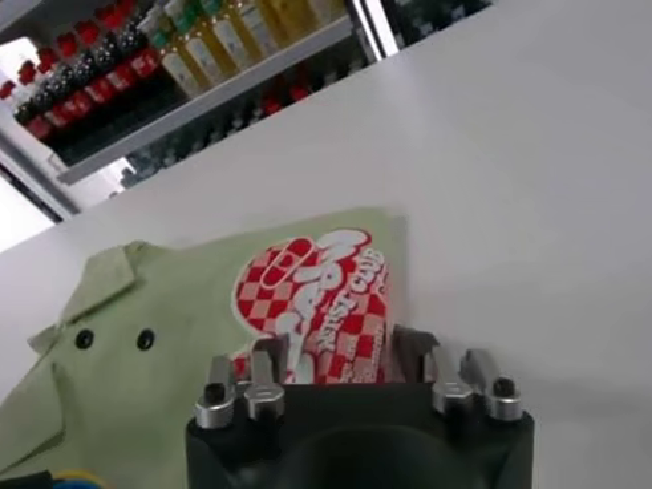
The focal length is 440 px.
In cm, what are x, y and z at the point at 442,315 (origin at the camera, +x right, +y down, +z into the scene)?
(6.1, 3.7, 22.6)

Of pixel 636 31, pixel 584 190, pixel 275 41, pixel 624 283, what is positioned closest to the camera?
pixel 624 283

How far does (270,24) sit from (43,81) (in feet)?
1.973

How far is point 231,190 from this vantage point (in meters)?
0.443

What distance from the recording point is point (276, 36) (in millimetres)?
987

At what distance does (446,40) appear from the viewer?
44.6 centimetres

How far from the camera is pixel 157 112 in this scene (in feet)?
3.648

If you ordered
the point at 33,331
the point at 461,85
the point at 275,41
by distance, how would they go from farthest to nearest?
the point at 275,41 > the point at 33,331 > the point at 461,85

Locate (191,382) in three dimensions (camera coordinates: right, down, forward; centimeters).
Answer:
(-8.4, 8.6, 27.2)

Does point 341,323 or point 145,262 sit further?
point 145,262

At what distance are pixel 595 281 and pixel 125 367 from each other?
0.986ft

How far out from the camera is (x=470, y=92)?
0.360 m

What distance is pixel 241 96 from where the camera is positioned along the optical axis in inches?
50.63

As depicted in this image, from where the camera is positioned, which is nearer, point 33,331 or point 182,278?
point 182,278

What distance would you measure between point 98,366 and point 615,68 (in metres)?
0.429

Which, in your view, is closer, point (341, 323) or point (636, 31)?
point (341, 323)

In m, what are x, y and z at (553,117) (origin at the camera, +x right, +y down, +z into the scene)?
(0.154, -0.086, 0.291)

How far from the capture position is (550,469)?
0.517 feet

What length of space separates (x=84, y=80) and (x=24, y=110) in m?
0.201

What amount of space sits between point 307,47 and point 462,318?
893mm

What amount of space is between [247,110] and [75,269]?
0.888 m

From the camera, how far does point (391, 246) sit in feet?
0.917

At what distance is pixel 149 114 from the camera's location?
3.667 feet
